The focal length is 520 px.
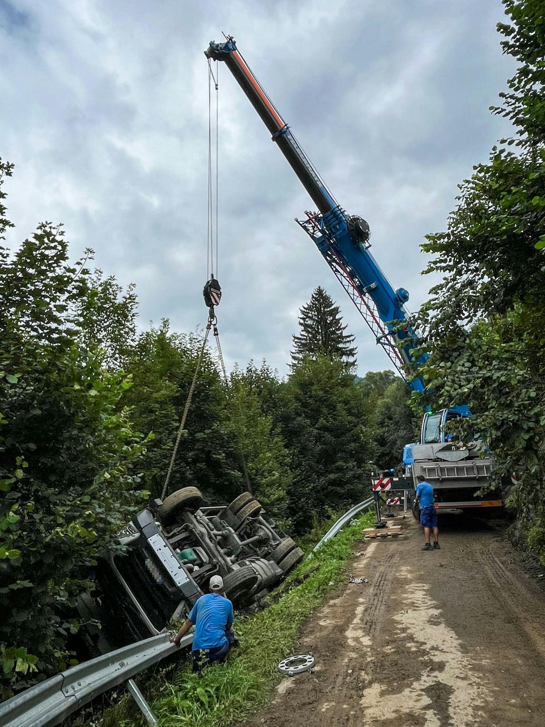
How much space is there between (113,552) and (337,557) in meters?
5.08

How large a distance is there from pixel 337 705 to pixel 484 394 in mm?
3488

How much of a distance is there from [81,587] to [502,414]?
14.8 ft

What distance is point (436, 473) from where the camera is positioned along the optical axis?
35.3 ft

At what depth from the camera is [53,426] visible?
15.0ft

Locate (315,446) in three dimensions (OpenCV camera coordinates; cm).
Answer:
(185, 358, 2227)

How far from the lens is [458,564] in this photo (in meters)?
8.36

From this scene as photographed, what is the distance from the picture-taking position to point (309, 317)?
1895 inches

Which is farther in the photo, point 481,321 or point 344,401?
point 344,401

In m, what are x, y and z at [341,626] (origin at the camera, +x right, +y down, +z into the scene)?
(0.79, 3.03, 5.94)

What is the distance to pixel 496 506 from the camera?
439 inches

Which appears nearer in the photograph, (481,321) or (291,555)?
(481,321)

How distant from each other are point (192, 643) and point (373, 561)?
14.4 feet

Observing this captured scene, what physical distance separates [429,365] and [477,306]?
0.94 m

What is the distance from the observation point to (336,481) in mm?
21766

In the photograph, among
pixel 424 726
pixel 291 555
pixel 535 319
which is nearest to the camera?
pixel 424 726

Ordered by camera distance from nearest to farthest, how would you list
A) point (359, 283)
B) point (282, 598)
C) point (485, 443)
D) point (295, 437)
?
1. point (485, 443)
2. point (282, 598)
3. point (359, 283)
4. point (295, 437)

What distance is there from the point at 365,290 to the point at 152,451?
7139 mm

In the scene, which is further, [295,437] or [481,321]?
[295,437]

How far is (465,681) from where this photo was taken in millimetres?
4258

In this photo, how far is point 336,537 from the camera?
11.5 metres

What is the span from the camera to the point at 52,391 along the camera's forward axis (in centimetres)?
443

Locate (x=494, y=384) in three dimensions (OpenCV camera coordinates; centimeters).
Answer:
(245, 23, 570)
